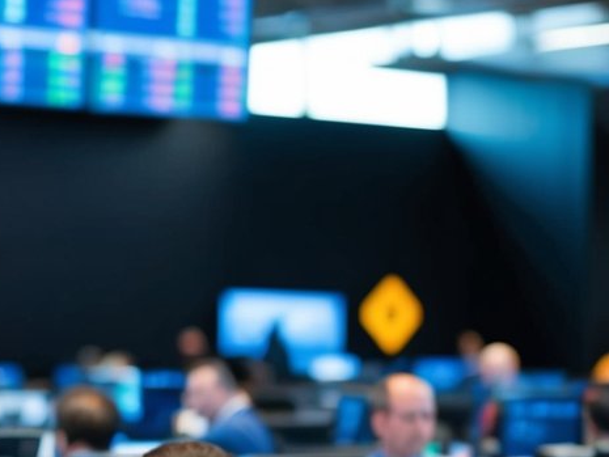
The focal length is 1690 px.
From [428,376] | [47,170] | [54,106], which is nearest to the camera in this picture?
[54,106]

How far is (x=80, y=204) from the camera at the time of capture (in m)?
12.0

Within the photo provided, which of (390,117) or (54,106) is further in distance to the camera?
(390,117)

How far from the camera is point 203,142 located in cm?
1269

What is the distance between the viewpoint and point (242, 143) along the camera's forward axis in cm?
1640

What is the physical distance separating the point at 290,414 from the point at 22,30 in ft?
8.85

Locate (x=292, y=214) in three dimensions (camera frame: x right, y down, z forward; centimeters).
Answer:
(-12, -14, 1677)

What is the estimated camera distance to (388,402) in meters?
5.82

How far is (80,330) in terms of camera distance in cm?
1238

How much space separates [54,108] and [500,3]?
223 inches

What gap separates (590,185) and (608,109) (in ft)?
4.66

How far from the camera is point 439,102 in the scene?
61.3 ft

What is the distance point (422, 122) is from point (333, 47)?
1.67 meters

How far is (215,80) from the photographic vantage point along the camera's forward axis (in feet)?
32.9

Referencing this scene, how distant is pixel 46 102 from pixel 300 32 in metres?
7.15

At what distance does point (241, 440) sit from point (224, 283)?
8.49 m

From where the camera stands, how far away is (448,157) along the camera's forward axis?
1831cm

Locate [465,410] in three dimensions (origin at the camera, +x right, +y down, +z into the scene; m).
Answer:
(0.93, 1.05, 9.80)

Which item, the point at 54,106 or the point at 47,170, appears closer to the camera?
the point at 54,106

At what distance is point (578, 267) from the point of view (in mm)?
18161

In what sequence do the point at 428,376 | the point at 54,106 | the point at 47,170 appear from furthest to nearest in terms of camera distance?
the point at 428,376 → the point at 47,170 → the point at 54,106

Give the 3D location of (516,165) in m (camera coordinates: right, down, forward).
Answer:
(2.27, -0.67, 18.49)
